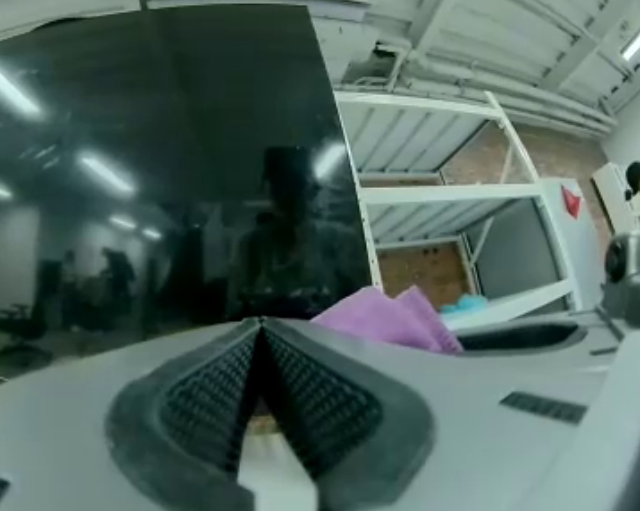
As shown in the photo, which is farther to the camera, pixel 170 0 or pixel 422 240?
pixel 422 240

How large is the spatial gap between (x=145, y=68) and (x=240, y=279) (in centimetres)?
39.9

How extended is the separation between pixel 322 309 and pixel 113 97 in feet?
1.527

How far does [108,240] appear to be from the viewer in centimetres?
28.6

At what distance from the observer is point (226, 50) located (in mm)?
373

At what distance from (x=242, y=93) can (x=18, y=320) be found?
488mm

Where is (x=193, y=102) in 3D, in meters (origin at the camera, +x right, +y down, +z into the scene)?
(-0.191, -0.236, 0.342)

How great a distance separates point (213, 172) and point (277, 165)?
9.3 centimetres

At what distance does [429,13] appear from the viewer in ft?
4.501

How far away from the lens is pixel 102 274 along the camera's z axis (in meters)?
0.280

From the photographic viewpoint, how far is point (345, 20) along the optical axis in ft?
4.027

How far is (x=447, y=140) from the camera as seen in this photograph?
4.598 ft

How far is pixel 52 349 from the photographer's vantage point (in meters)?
0.249

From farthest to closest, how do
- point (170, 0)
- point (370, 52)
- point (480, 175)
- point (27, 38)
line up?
1. point (480, 175)
2. point (370, 52)
3. point (170, 0)
4. point (27, 38)

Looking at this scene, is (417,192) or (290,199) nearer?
(290,199)

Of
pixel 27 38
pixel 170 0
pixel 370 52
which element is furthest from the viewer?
pixel 370 52

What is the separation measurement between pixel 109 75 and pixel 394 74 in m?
1.885

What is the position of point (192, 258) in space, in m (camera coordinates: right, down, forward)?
(-0.158, 0.008, 0.318)

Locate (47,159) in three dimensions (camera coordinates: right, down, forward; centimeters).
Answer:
(-41.2, -12.5, 26.2)

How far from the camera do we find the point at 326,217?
1.233 ft

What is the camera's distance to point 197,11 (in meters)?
0.363

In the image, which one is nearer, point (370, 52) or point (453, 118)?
point (453, 118)

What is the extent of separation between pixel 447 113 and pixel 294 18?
0.959m
